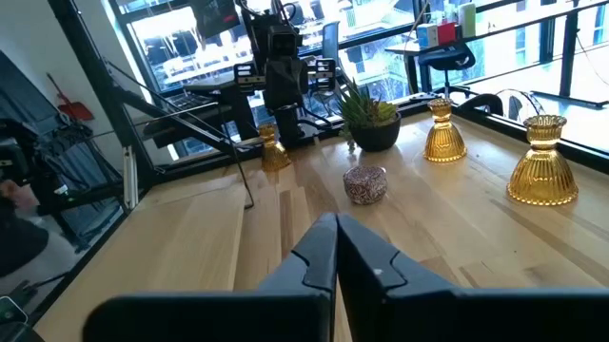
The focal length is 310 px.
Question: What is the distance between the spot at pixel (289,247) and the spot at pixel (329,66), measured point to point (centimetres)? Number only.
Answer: 35.0

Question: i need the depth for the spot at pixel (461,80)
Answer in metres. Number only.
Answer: 3.575

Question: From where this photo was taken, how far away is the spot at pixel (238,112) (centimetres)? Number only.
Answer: 122.1

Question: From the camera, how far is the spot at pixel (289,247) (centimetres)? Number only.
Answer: 39.7

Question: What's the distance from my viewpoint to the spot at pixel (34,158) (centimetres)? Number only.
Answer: 68.5

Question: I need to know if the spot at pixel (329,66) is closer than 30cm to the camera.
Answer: no

